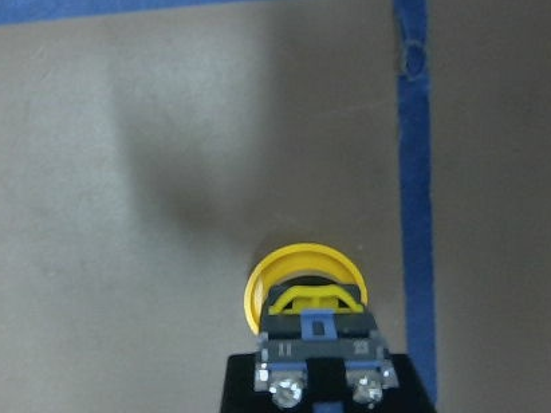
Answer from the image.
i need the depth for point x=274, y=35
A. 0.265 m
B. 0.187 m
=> B
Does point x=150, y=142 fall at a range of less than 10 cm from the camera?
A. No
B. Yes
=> A
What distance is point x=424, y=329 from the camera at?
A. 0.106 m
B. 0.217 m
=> B
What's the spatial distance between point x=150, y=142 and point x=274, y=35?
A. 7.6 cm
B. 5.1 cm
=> B
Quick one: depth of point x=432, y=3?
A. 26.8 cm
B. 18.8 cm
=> B
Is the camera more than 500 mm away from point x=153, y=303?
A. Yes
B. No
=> B
